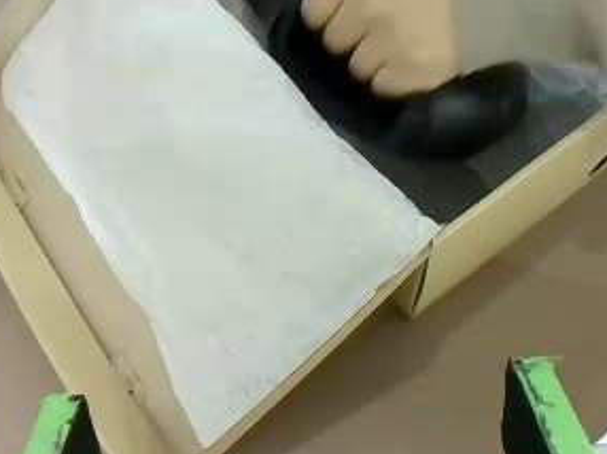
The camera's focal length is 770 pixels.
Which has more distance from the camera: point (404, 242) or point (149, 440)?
point (149, 440)
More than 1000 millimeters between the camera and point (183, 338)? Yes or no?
no
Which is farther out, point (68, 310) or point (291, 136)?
point (68, 310)
